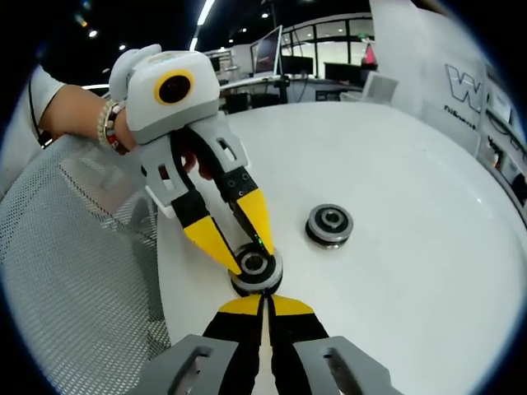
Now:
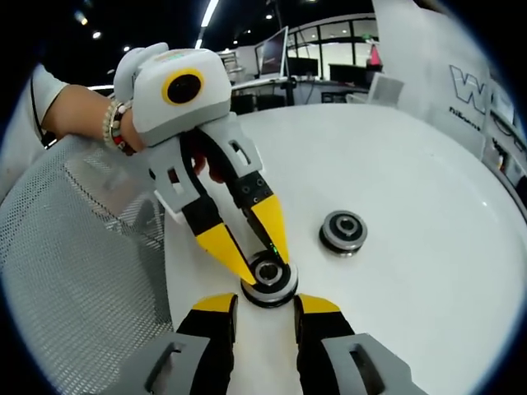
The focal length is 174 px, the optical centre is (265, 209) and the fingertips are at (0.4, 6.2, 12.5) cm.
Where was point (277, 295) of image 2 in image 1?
[262, 285]
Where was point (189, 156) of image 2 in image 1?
[179, 154]
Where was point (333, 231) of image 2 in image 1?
[319, 224]
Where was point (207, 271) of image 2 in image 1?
[195, 263]
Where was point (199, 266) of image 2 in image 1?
[188, 258]
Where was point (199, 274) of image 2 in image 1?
[189, 267]
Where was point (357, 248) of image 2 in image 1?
[344, 240]
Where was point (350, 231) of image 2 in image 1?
[335, 224]
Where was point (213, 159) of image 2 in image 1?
[202, 156]
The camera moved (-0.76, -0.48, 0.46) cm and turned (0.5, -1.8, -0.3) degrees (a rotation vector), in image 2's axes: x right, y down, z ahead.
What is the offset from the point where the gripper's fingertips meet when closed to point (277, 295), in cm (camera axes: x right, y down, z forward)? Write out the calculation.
Same point in image 1: (262, 285)
Lens distortion: too large to triangulate
Estimated depth ≈ 10.7 cm
Right of the camera ≈ 0.8 cm
Down from the camera ≈ 5.8 cm
From the fingertips = (right, down, depth) − fingertips = (0.8, 5.8, 10.7) − (0.4, 6.2, 12.5) = (0.4, -0.4, -1.8) cm
Would closing now pinch that exact spot? yes
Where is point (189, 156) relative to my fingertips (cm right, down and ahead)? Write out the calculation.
Same point in image 1: (179, 154)
Lens distortion: too large to triangulate
Estimated depth ≈ 13.1 cm
Right of the camera ≈ -6.4 cm
Down from the camera ≈ -4.4 cm
From the fingertips = (right, down, depth) − fingertips = (-6.4, -4.4, 13.1) − (0.4, 6.2, 12.5) = (-6.8, -10.6, 0.6) cm
Would closing now pinch that exact spot? no
